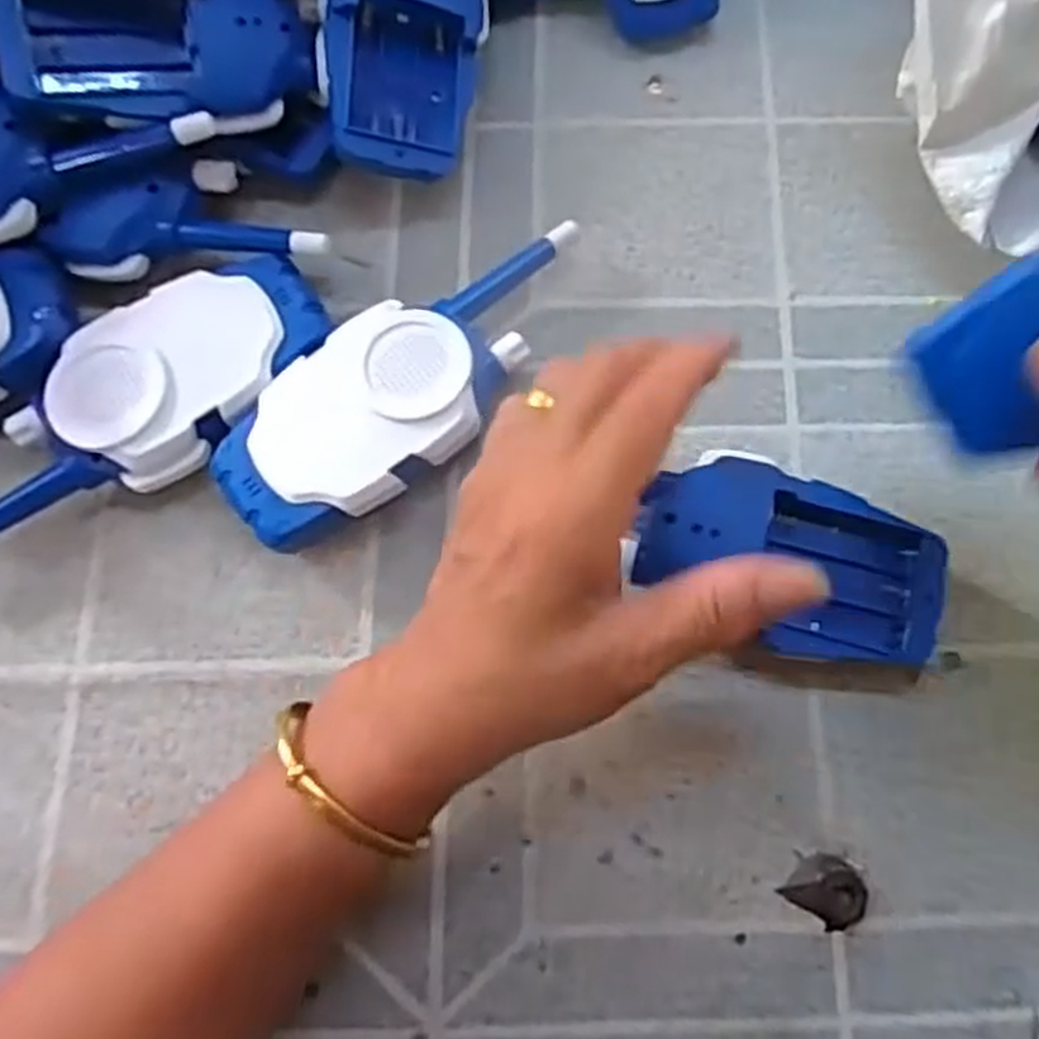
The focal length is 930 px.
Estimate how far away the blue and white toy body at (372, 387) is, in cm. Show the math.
Edge pixels: (210, 474), (578, 228)
True span ≈ 17.2 cm
Span in pixels = √((578 - 210)² + (474 - 228)²) = 443 px
Distance = focal length · true span / span in pixels = 930 · 17.2 / 443 = 36.1 cm
